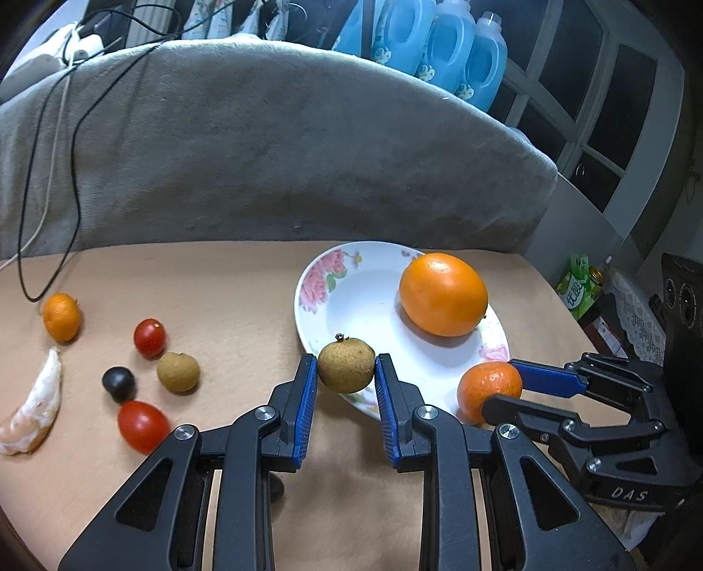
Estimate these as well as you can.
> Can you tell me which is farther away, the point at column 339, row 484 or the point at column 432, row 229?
point at column 432, row 229
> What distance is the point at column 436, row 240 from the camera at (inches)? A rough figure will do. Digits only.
13
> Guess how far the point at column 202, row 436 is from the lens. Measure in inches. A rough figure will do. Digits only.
3
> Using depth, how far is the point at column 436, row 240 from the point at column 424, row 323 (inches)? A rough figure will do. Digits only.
7
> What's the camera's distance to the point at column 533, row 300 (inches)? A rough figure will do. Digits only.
12
